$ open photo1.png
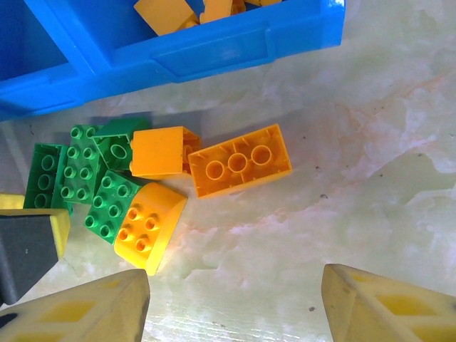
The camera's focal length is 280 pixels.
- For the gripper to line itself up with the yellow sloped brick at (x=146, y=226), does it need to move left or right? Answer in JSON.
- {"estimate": "left"}
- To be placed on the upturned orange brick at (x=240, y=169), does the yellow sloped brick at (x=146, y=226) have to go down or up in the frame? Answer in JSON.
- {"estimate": "up"}
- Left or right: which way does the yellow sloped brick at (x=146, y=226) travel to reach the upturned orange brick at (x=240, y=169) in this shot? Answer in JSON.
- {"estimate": "right"}
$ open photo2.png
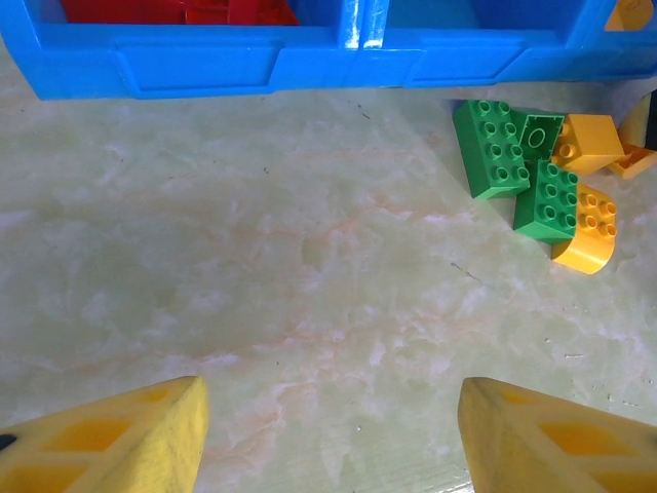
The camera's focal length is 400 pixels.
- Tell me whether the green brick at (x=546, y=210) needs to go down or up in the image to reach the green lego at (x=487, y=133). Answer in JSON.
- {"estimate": "up"}
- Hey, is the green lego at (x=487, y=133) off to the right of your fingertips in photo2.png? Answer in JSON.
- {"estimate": true}
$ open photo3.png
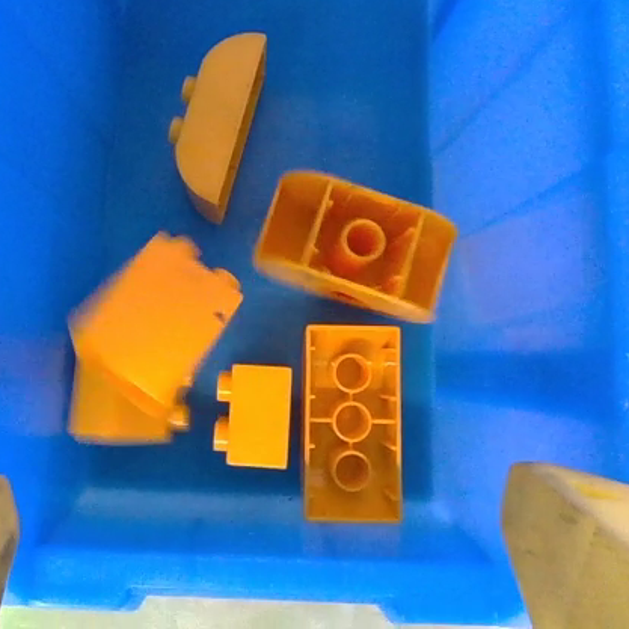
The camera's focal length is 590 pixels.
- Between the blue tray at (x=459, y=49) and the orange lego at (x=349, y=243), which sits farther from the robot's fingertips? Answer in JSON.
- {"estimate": "blue tray"}
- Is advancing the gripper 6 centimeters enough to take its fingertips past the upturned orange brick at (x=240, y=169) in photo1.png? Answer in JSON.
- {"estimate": false}
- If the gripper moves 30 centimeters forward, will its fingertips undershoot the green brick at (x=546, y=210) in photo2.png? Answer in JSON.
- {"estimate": false}
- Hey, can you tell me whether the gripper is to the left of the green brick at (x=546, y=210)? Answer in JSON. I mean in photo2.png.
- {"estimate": true}
